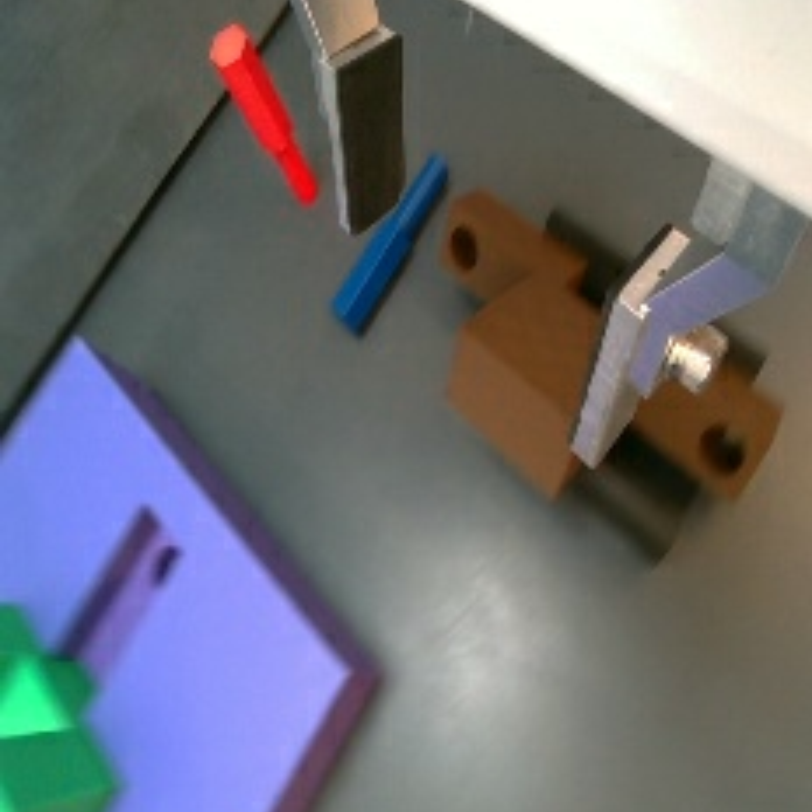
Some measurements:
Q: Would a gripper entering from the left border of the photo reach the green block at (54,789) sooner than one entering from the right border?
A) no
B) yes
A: B
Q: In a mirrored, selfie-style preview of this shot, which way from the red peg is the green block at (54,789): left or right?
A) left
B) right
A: B
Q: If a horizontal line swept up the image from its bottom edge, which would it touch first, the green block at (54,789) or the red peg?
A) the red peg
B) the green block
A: B
